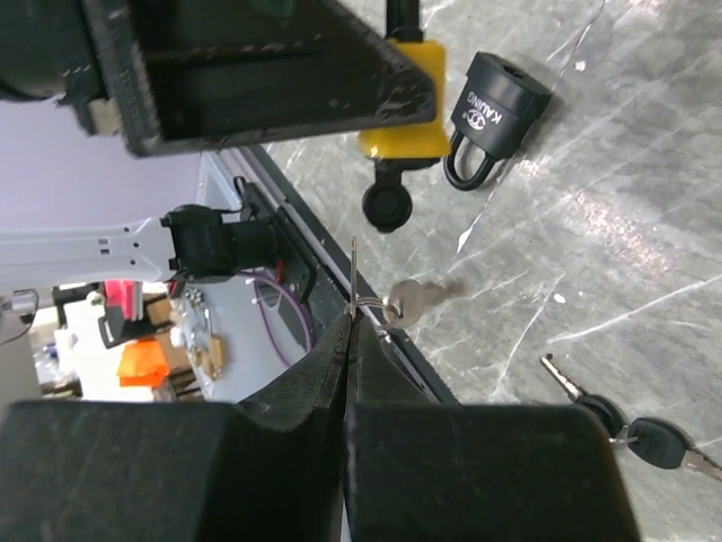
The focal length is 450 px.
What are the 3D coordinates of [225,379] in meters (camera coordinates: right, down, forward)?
(-0.275, 0.212, 0.844)

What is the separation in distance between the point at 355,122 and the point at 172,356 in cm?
245.0

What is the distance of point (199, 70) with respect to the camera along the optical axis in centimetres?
12.0

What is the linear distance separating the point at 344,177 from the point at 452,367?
8.67 inches

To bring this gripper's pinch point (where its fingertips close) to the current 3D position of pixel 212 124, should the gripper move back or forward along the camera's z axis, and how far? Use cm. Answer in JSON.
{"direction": "back", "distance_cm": 2.5}

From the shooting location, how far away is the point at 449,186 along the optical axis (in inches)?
13.83

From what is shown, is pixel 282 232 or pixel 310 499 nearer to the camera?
pixel 310 499

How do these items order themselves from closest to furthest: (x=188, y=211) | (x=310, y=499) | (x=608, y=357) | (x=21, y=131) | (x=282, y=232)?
(x=310, y=499) < (x=608, y=357) < (x=188, y=211) < (x=282, y=232) < (x=21, y=131)

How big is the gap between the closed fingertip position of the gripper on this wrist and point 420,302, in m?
0.227

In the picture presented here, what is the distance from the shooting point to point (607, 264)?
26.3 centimetres

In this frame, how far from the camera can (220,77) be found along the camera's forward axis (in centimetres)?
12.3

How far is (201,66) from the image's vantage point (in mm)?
120

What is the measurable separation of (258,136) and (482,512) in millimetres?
114

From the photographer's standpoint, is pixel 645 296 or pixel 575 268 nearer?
pixel 645 296

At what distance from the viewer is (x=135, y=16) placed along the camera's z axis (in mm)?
105

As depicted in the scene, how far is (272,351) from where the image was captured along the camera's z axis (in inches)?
25.61

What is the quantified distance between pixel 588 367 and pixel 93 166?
0.735m

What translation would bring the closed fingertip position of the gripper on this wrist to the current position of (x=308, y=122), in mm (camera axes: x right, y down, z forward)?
(-12, -61, -21)

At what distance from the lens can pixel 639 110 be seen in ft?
0.784

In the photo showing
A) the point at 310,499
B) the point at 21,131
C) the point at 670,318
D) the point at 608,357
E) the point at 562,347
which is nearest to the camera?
the point at 310,499

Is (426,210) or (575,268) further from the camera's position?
(426,210)

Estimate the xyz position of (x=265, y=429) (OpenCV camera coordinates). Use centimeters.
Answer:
(-1.0, 1.5, 4.2)

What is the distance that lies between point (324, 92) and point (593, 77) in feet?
0.661

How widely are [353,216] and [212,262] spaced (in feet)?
0.573

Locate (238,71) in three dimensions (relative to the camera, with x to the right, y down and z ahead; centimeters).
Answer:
(-3.7, -5.5, 12.3)

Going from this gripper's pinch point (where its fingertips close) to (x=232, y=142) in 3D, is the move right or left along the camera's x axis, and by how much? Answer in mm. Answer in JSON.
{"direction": "left", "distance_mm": 32}

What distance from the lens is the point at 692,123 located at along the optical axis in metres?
0.221
